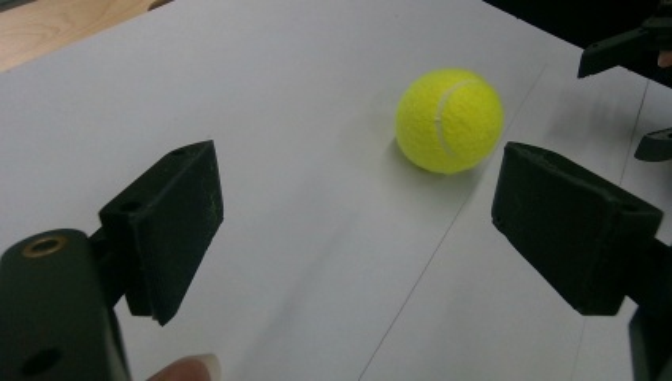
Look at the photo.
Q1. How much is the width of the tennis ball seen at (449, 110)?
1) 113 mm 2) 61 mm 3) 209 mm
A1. 2)

